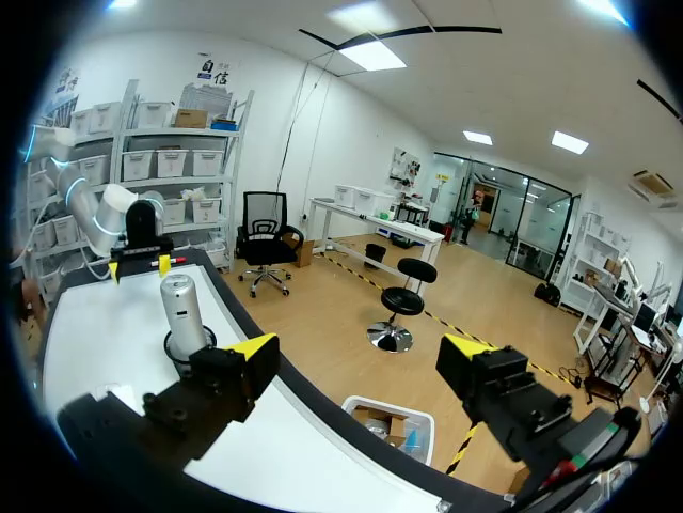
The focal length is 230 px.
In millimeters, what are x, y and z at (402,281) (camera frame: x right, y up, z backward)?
(604, -312, -2779)

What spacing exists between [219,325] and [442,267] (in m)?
3.633

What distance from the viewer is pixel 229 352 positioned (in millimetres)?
63

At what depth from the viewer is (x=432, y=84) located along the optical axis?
94.02 inches

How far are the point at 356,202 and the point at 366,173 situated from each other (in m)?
1.786

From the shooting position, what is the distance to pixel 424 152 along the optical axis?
16.885ft

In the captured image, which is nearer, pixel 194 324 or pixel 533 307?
pixel 194 324

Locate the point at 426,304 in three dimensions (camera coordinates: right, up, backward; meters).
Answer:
(0.786, -0.519, -2.353)

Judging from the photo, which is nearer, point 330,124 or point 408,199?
point 330,124

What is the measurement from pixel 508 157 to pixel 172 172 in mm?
6568

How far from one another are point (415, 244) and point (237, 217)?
341.8cm

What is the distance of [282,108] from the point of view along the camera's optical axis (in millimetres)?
2224

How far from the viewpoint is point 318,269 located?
2.649 m

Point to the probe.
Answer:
[184, 306]

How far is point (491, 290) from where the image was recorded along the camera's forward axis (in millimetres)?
3045

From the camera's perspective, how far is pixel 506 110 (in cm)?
228.2

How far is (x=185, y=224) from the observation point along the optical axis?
1551mm

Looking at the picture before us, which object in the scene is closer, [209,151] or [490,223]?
[209,151]
